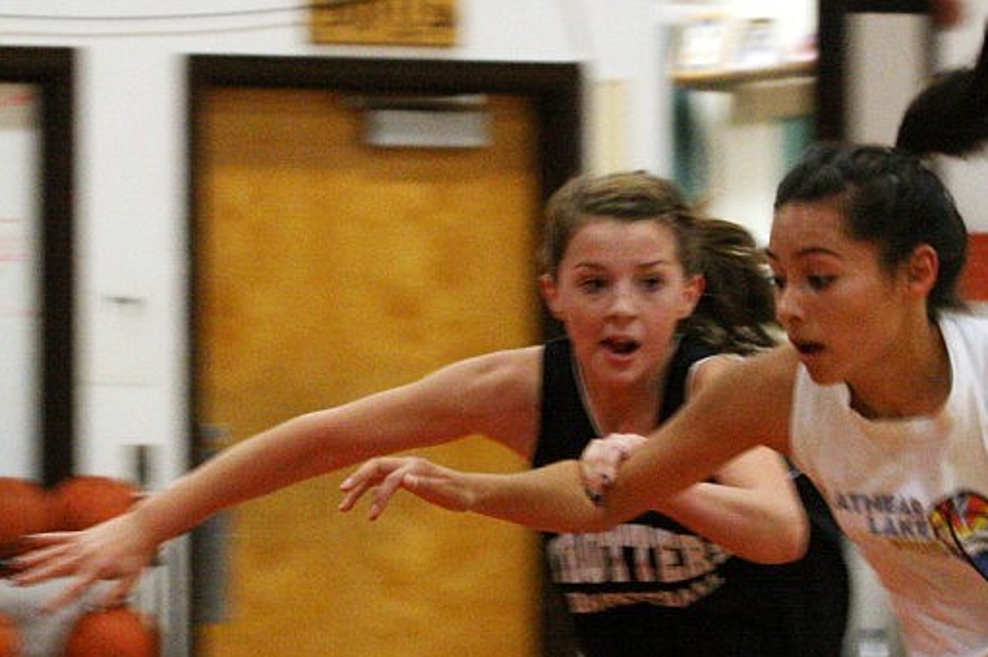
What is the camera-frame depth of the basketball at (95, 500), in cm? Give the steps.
Edge pixels: (52, 503), (140, 497)
Actual size across the line of sight: about 20.7 cm
Apparent size = sqrt((140 - 52)^2 + (503 - 497)^2) = 88 px
Focal length: about 5270 px
Distance = focal length * actual size / apparent size = 5270 * 20.7 / 88 = 1239.6 cm
